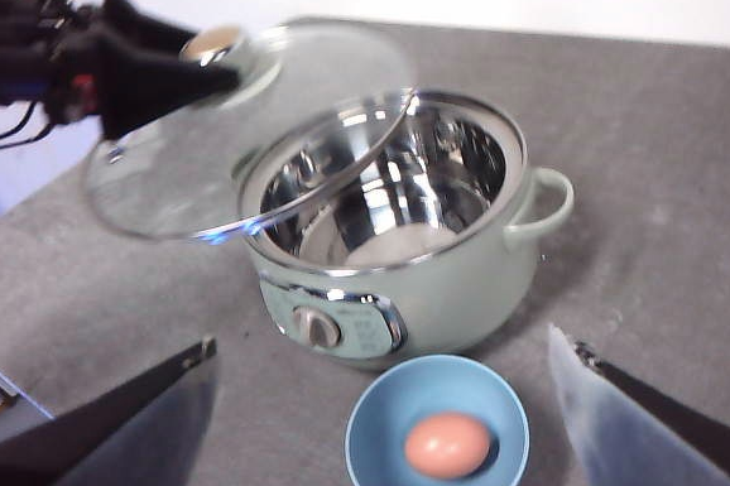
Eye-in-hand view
Query: To grab the egg located at (448, 444) from the side while staying clear of the lid, approach from its right or left side, camera's view?
Result: right
Query: If the photo were rotated 180 degrees, which side of the lid would the egg located at (448, 444) be on, left or right?
Result: left
Query: If a printer prints this photo starting from its bottom edge, which of the lid or the egg located at (448, 444) gets printed first?
Result: the egg
